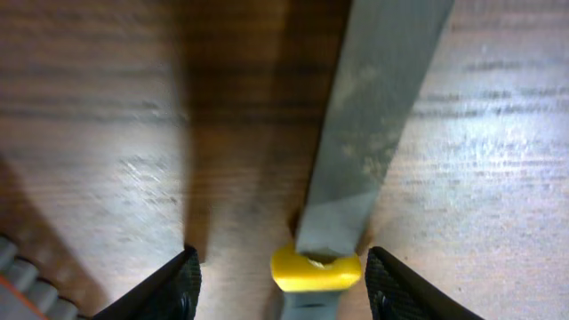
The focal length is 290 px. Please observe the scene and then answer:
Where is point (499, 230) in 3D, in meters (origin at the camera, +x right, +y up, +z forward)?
(0.072, -0.024, 0.097)

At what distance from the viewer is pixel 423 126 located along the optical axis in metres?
0.069

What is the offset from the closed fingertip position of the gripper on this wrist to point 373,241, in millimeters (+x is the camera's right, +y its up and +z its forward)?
(31, 7, 2)

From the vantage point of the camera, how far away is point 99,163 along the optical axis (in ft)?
0.235

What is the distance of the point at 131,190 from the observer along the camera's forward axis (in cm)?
7.8

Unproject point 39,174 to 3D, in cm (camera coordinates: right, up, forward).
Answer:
(-6.3, -0.4, 7.3)

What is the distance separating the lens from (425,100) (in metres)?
0.065

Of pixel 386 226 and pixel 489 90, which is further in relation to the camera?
pixel 386 226

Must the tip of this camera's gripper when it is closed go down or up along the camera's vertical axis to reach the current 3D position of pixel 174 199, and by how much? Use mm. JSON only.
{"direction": "up", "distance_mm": 23}

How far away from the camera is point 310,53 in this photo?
0.188 ft

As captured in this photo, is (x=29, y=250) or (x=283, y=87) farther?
(x=29, y=250)

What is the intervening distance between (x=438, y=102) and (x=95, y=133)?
0.079 meters

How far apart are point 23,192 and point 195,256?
0.160ft

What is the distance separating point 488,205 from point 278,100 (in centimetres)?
7.4

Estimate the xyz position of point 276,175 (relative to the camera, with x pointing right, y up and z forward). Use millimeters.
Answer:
(-2, -4, 77)

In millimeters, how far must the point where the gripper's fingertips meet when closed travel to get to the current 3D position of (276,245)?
6

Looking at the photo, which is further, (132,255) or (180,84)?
(132,255)

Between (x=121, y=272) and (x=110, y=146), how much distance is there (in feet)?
0.185

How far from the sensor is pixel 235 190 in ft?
0.260

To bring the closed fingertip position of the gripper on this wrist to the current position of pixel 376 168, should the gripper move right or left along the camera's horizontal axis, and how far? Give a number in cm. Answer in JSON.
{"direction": "right", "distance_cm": 2.2}

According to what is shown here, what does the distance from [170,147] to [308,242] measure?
42 millimetres

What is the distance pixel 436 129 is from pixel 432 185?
19 millimetres

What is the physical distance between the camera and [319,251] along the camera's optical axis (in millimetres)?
78

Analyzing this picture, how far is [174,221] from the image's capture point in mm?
86

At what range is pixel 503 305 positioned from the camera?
0.430ft
